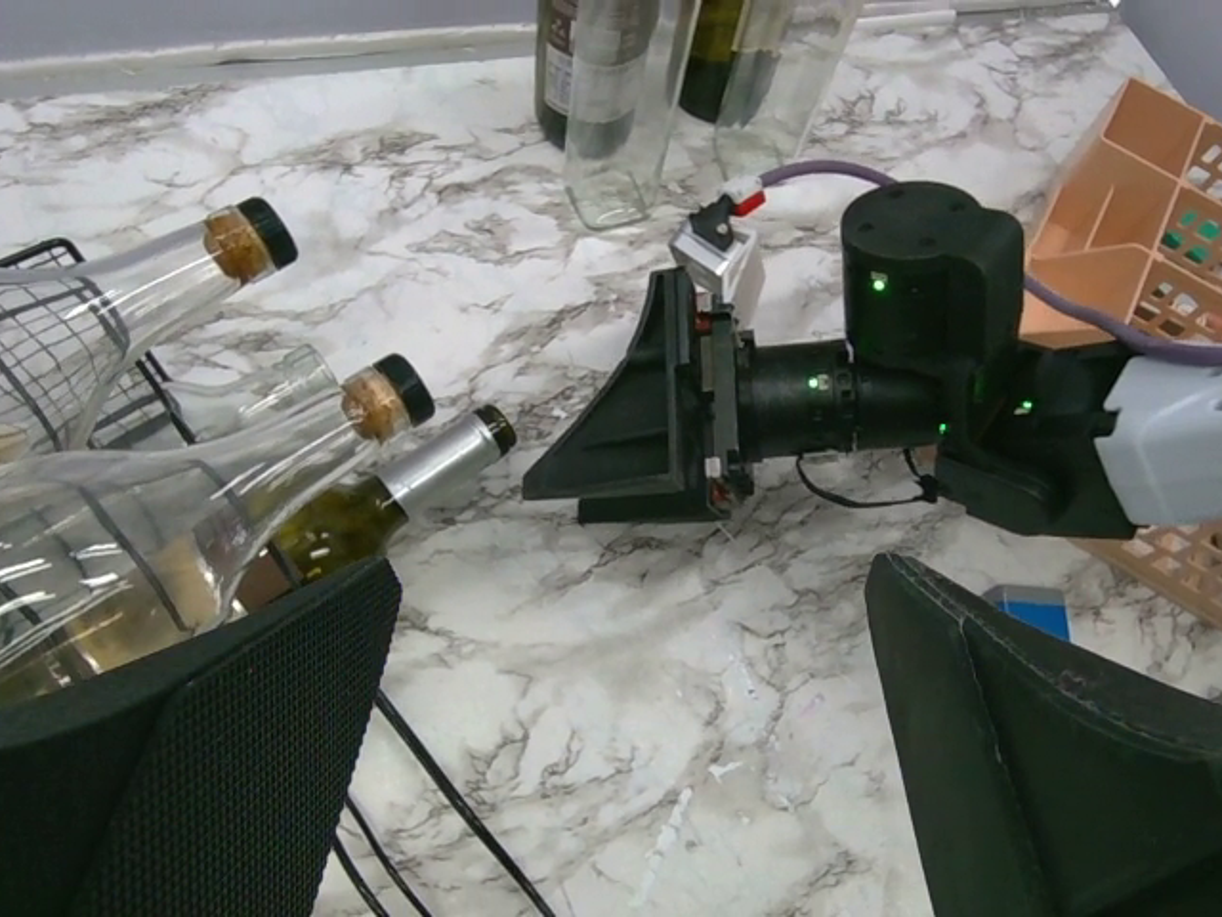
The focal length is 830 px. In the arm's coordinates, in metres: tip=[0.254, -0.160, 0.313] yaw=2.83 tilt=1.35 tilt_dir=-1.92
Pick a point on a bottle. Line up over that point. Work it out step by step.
Bottle: at (63, 568)
Where the gripper would land: (542, 780)
Offset right in the picture ≈ -0.162 m
Offset up in the picture ≈ 0.041 m
Picture right, in the arm's axes = (cos(yaw), sin(yaw)) = (cos(2.83), sin(2.83)) = (-0.952, 0.307)
Picture up, in the arm's axes = (-sin(yaw), cos(yaw)) = (-0.307, -0.952)
Move = offset right · picture right + offset up · picture up = -0.162 · (-0.952, 0.307) + 0.041 · (-0.307, -0.952) = (0.142, -0.089) m
Target = tip + move = (0.254, -0.160) + (0.142, -0.089) = (0.396, -0.249) m
Distance to move = √(0.142² + (-0.089)²) = 0.168 m
Lined up before moving (within 0.02 m)? 0.168 ≥ 0.02, so no
